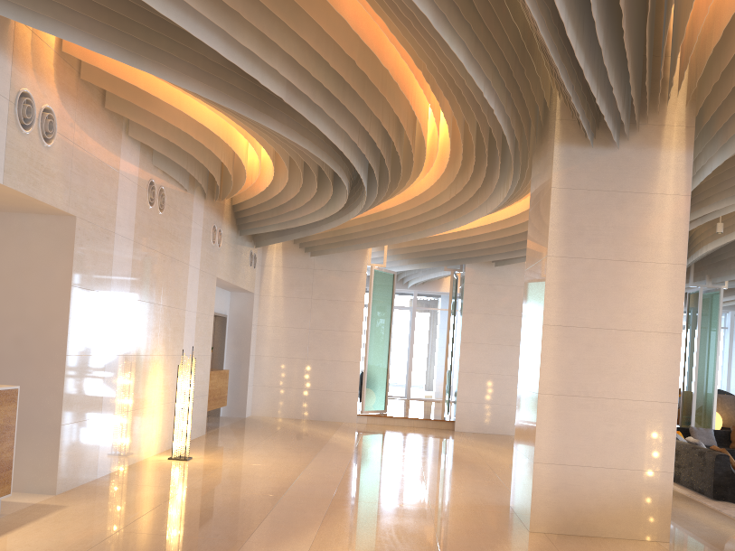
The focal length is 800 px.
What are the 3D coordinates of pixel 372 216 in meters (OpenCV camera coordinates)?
(0.08, -1.03, 14.24)

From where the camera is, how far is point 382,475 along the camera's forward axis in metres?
9.83

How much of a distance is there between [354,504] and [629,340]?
3071mm

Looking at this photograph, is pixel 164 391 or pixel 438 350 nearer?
pixel 164 391

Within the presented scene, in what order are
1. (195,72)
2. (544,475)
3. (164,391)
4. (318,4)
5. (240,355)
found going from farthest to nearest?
1. (240,355)
2. (164,391)
3. (544,475)
4. (195,72)
5. (318,4)

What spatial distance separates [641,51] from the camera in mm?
7132

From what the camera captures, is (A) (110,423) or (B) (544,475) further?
(A) (110,423)

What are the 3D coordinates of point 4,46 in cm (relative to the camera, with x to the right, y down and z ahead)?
(-270, -170, 612)

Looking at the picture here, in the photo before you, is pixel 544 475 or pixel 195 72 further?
pixel 544 475

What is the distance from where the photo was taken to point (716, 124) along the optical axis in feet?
23.7

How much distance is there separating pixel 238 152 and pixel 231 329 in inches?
274

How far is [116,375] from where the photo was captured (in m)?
8.74

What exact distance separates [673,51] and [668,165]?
0.98 metres

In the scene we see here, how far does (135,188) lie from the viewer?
9.12 m

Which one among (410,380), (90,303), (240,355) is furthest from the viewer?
(410,380)

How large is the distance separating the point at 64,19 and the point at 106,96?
8.51ft

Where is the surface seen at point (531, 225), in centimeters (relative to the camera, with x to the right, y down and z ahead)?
(170, -52, 839)

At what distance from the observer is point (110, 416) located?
8624 mm

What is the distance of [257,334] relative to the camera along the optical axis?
17243 millimetres

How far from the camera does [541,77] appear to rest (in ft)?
23.1

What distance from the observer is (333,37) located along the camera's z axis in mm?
6129

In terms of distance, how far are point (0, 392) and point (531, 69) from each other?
16.4 feet

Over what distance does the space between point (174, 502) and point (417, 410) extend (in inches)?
490
